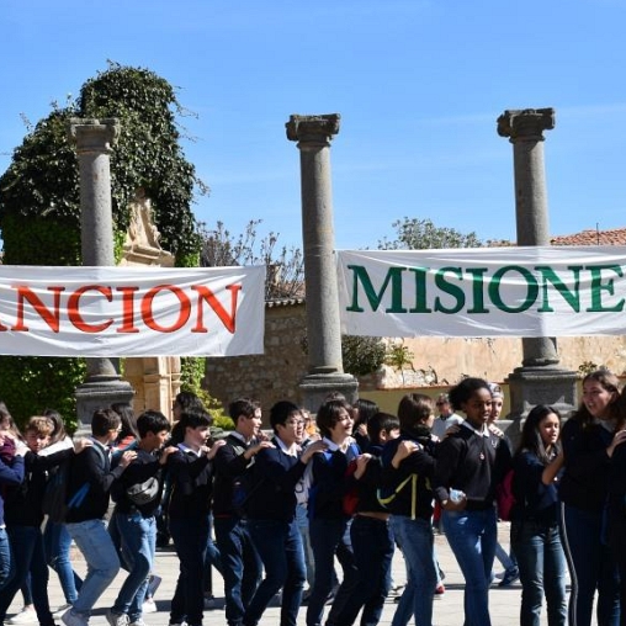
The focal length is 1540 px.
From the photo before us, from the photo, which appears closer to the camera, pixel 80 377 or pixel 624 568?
pixel 624 568

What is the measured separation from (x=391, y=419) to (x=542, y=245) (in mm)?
9396

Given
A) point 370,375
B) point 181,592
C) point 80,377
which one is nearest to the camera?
point 181,592

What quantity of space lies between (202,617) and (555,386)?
404 inches

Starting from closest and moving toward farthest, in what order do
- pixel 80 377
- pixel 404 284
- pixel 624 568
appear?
pixel 624 568 → pixel 404 284 → pixel 80 377

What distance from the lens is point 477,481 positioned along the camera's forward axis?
9.12 meters

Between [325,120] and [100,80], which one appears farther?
[100,80]

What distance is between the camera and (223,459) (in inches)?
414

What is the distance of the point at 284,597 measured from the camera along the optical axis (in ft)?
33.8

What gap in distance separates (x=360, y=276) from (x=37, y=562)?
7.14m

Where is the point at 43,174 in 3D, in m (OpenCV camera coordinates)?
(-4.37, -2.25, 24.91)

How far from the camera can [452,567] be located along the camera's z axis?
50.1 feet

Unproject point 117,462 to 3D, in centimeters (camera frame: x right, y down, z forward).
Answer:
(-144, 110, 1128)

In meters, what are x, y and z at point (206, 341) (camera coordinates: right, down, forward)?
(-1.19, 0.32, 17.15)

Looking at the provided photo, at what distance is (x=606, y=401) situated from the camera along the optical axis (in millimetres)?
8823

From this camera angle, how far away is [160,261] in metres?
26.9

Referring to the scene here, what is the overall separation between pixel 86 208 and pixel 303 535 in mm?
8160

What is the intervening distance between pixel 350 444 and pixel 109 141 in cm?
1068

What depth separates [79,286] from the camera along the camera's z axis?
17.0m

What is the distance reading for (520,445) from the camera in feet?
31.2

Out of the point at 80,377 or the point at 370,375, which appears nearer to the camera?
the point at 80,377

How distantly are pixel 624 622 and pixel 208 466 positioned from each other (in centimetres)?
336

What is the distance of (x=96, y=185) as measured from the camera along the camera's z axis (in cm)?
1984
